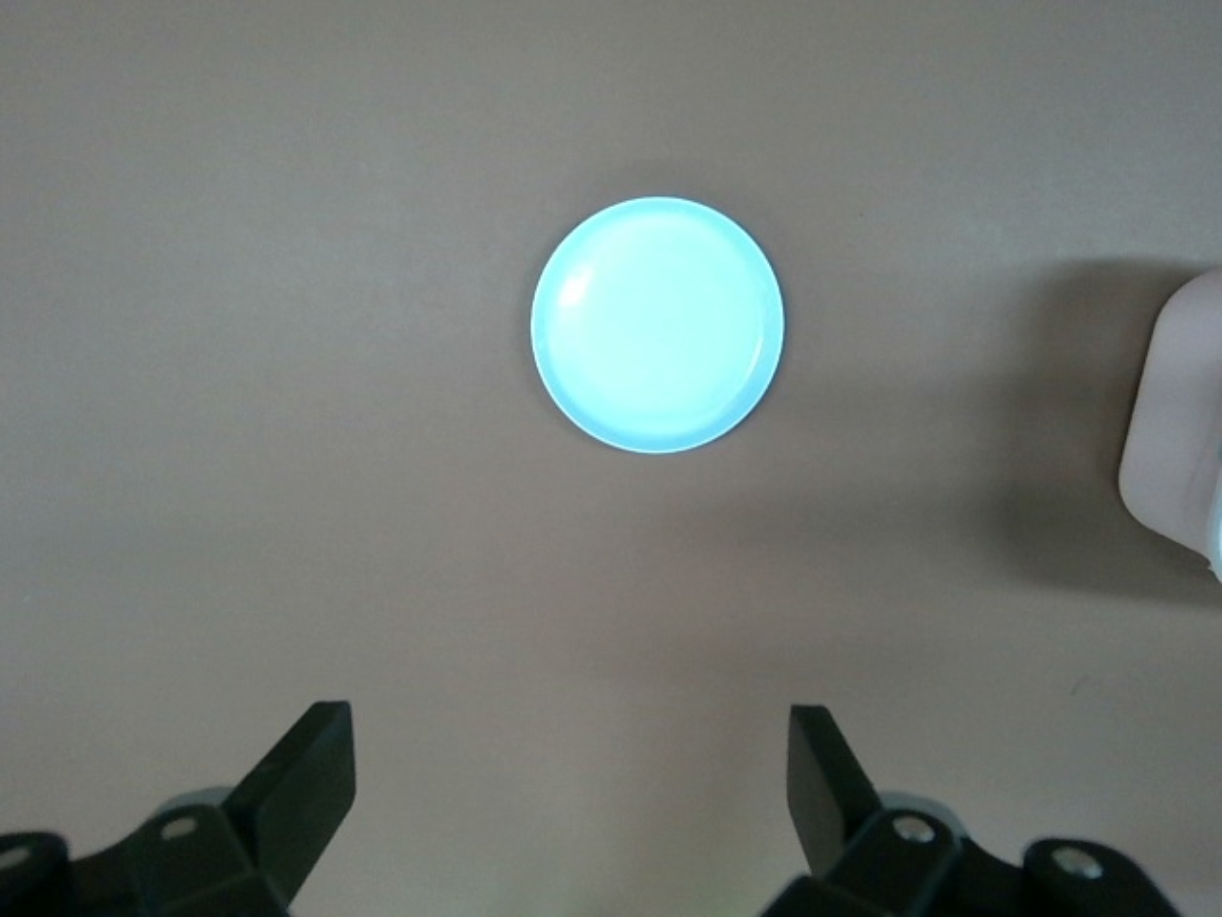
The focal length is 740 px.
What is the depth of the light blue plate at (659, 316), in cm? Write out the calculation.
True size ≈ 18.6 cm
Opposite edges: (657, 197), (657, 451)
Size in the image = 451 − 197 = 254 px
Distance = focal length × true size / size in the image = 740 × 18.6 / 254 = 54.2 cm
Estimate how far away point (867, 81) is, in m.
0.53
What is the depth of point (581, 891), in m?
0.66
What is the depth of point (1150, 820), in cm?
62.3
